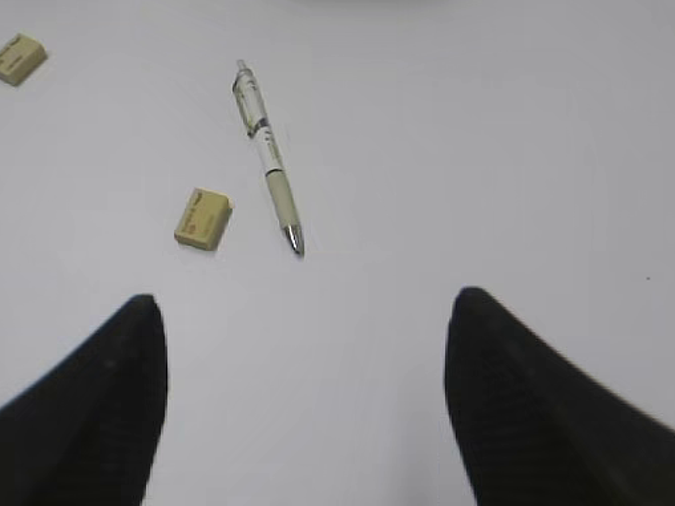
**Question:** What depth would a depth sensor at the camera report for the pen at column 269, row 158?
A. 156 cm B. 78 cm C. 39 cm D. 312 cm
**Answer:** C

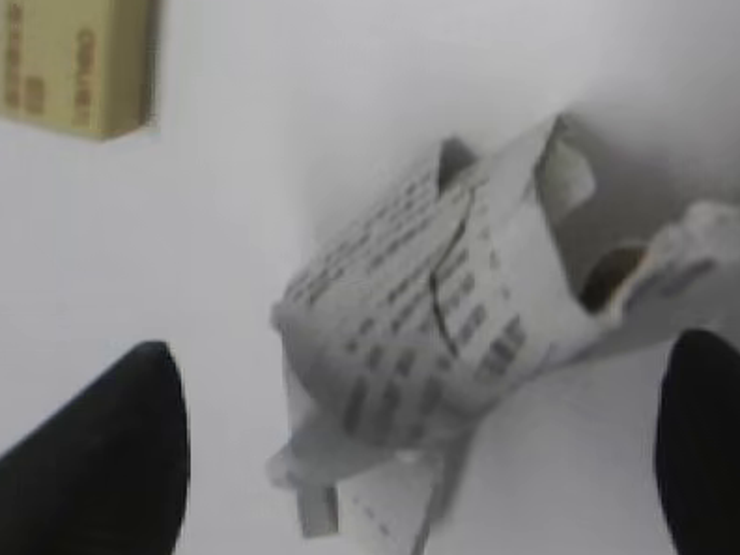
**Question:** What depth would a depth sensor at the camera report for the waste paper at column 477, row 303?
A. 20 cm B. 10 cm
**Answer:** B

